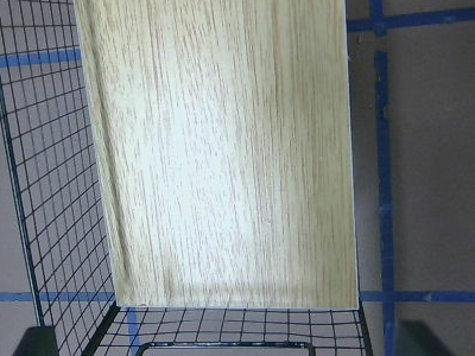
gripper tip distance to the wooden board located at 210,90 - 0.20 m.
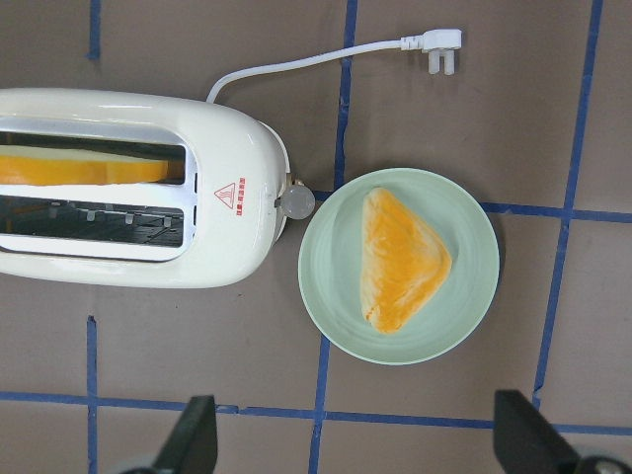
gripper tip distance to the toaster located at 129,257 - 0.22 m.
